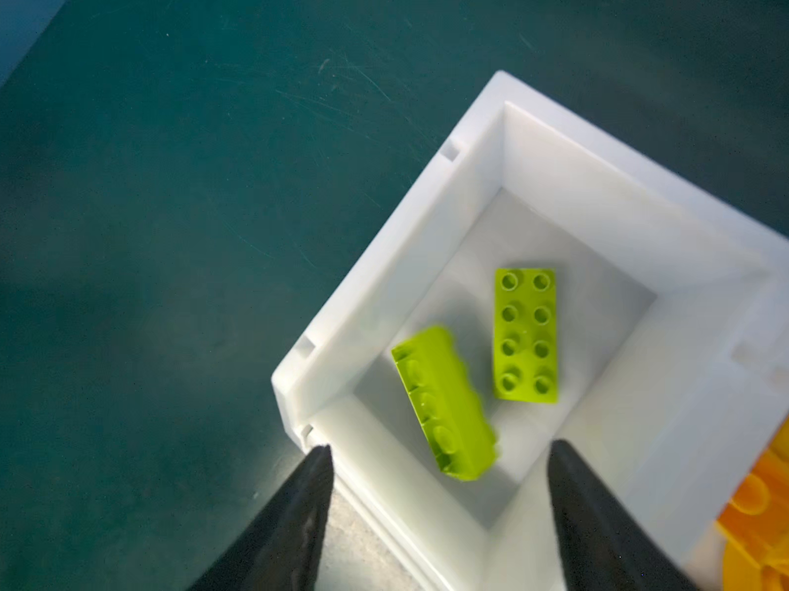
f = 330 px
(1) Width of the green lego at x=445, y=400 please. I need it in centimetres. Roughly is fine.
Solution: 3
